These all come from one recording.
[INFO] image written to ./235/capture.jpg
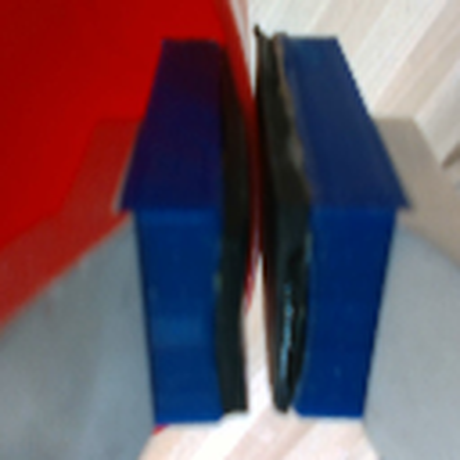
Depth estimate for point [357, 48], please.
303 millimeters

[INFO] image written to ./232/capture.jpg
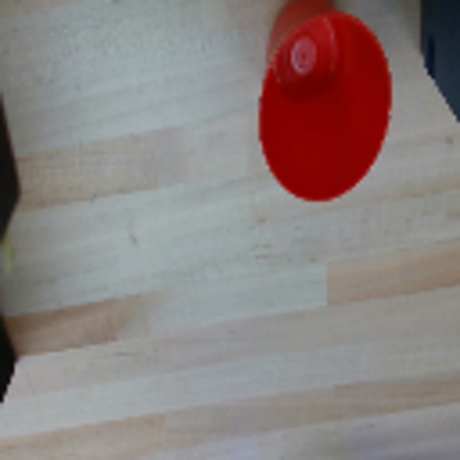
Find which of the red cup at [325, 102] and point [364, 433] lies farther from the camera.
point [364, 433]

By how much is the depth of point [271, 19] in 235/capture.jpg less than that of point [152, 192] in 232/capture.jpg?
72 millimeters

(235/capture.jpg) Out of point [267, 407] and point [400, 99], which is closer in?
point [400, 99]

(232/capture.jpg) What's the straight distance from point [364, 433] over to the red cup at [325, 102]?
267 millimeters

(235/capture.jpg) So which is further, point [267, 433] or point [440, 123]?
point [267, 433]

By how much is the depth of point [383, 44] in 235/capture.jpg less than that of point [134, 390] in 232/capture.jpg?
126 millimeters

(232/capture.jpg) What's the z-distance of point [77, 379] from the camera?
424 millimeters

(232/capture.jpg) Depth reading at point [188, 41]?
320 millimeters

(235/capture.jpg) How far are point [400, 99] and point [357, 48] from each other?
46 millimeters

